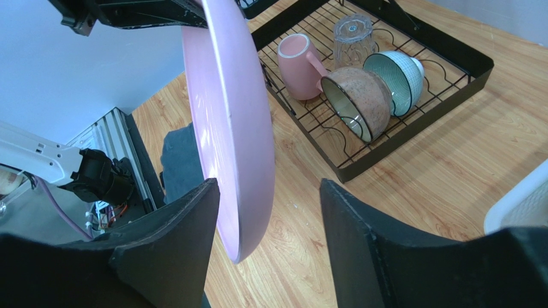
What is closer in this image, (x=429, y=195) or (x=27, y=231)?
(x=429, y=195)

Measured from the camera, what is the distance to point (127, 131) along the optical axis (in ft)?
2.44

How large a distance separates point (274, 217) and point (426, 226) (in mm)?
236

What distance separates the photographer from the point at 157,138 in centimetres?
68.7

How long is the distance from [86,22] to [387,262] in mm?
252

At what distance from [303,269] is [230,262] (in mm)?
130

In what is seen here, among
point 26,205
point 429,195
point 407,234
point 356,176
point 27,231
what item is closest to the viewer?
point 407,234

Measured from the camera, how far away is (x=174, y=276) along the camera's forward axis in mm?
80

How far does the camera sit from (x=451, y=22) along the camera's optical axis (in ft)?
1.77

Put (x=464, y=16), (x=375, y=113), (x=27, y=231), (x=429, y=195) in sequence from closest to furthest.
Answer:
1. (x=375, y=113)
2. (x=429, y=195)
3. (x=464, y=16)
4. (x=27, y=231)

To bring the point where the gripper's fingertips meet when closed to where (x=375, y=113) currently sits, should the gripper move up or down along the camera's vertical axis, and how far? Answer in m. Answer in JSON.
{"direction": "up", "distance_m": 0.073}

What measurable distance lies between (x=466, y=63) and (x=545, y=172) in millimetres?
232

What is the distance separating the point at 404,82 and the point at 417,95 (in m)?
0.03

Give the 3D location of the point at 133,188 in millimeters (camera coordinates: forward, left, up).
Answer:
(618, 309, -79)

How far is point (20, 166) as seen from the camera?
0.44 metres

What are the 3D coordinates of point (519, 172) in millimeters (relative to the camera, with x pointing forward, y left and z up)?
(388, -354, -27)

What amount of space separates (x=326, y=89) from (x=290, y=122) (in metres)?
0.12

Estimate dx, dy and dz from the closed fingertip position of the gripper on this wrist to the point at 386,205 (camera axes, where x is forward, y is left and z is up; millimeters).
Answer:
(280, -182, -65)

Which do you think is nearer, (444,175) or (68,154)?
(444,175)

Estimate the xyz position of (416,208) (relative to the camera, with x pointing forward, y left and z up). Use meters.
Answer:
(0.413, -0.220, -0.083)

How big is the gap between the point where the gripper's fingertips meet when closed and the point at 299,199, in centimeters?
34.5

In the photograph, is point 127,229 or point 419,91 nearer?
point 127,229

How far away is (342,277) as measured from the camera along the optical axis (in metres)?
0.10

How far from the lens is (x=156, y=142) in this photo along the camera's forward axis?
68.1 centimetres

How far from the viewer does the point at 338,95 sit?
472 mm

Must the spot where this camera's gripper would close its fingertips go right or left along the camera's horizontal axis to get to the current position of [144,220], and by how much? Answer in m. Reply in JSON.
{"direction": "left", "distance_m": 0.040}

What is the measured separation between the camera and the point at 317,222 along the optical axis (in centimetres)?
45.5
